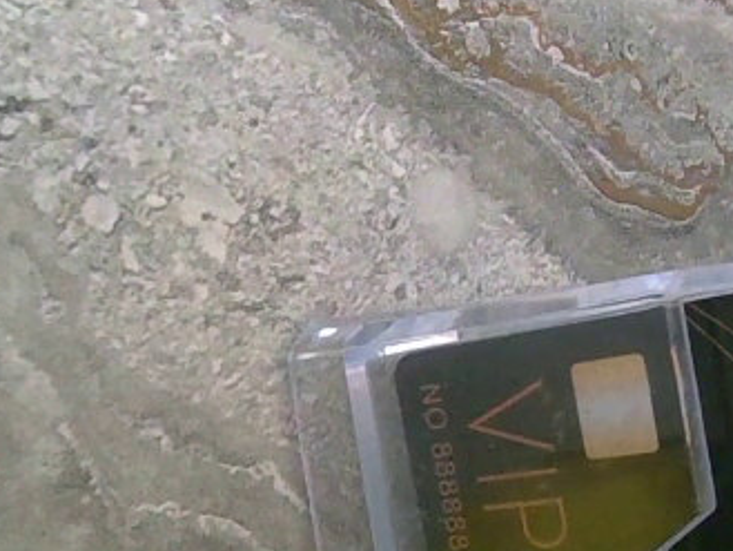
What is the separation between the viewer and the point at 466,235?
0.424 feet

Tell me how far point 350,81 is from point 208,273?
0.114 feet

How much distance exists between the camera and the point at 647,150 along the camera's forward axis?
156 mm

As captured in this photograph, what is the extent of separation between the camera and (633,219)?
0.494 ft

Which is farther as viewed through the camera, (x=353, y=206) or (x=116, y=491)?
(x=353, y=206)

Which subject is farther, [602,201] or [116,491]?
[602,201]

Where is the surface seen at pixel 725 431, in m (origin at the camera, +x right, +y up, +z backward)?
(0.037, -0.016, -0.087)

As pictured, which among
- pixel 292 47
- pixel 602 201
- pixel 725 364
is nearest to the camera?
pixel 725 364

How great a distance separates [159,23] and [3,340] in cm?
4.1

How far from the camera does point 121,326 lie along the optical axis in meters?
0.101

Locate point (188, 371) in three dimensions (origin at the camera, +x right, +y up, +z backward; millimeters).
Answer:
(-20, -11, -104)

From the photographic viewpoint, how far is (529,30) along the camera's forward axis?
5.67 inches

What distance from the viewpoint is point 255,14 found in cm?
11.7

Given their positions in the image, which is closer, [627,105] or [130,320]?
[130,320]

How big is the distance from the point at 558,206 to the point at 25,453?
8.6cm

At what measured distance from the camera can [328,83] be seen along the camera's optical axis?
0.397 ft

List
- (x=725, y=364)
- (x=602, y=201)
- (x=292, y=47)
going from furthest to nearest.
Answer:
1. (x=602, y=201)
2. (x=292, y=47)
3. (x=725, y=364)

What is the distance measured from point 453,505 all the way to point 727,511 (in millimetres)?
32

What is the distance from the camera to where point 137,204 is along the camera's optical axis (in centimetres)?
10.4

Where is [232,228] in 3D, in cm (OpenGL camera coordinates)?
(-1.6, 0.6, -11.0)

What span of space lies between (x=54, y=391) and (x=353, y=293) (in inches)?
1.52

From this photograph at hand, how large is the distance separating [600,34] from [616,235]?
36mm

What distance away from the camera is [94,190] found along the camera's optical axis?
0.334 ft
